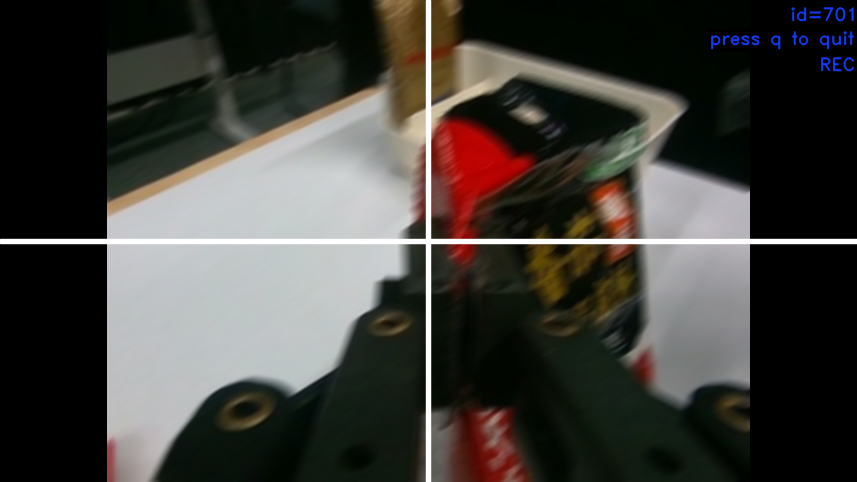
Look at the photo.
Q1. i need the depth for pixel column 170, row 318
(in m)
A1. 0.298 m

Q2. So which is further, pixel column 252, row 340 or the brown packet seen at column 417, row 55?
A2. the brown packet seen at column 417, row 55

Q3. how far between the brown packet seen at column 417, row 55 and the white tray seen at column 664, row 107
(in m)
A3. 0.216 m

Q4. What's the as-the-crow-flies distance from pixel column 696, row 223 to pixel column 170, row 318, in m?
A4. 0.434 m

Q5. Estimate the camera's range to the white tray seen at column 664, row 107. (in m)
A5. 0.367 m

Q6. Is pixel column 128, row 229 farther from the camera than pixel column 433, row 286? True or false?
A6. true

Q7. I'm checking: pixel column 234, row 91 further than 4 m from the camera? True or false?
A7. false

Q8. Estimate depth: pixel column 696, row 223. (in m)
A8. 0.393 m

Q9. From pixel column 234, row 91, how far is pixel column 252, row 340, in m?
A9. 2.207 m

